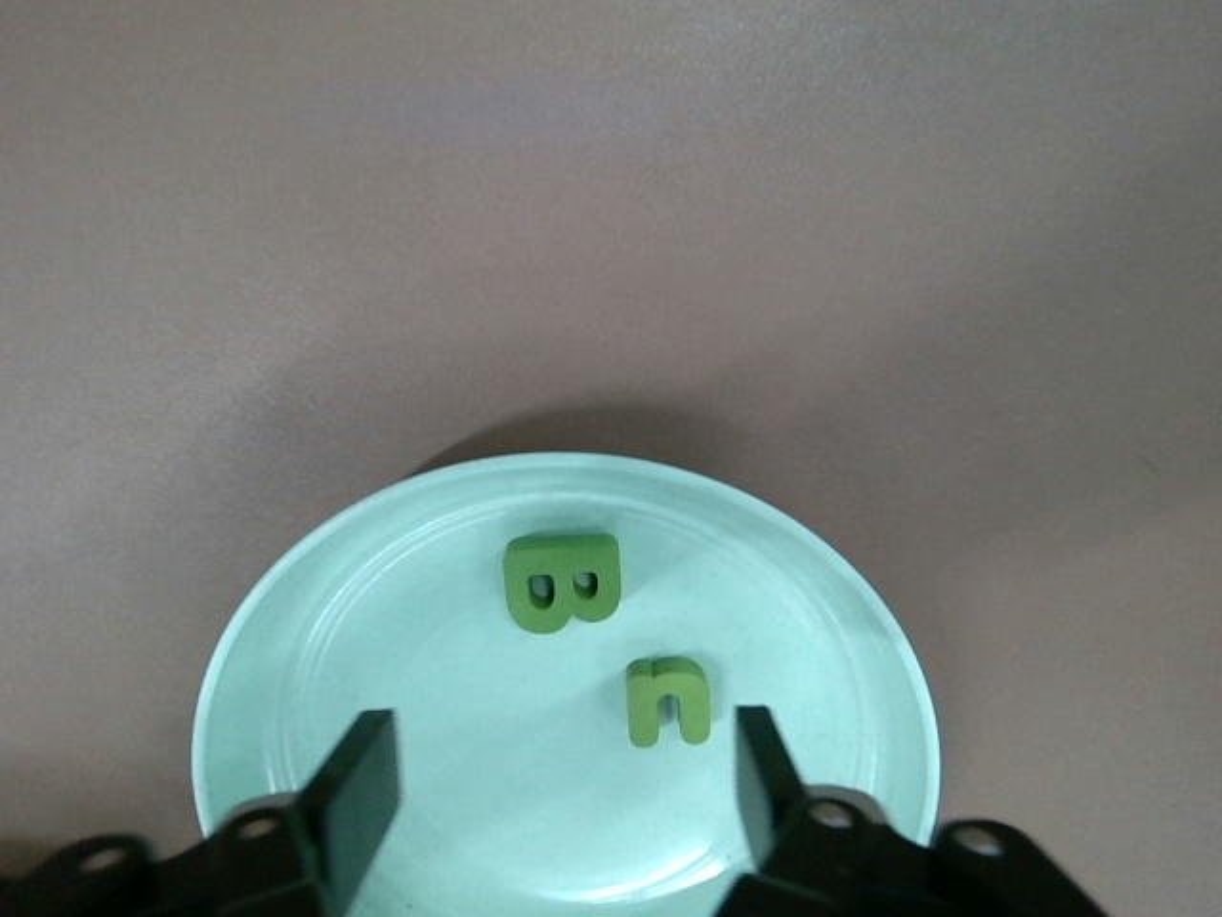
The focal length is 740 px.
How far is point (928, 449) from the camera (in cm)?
20.1
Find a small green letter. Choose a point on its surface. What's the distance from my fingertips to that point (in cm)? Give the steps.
Where the fingertips would meet: at (566, 731), depth: about 16.4 cm
Small green letter: at (673, 677), depth: about 20.6 cm
Ahead = object depth - fingertip depth = 20.6 - 16.4 = 4.2 cm
Right of the fingertips: about 2.7 cm
Down from the fingertips: about 0.0 cm
Distance = sqrt(ahead^2 + right^2 + down^2) = sqrt(4.2^2 + 2.7^2 + 0.0^2) = 5.0 cm
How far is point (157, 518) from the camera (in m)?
0.205
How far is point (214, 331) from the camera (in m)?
0.191
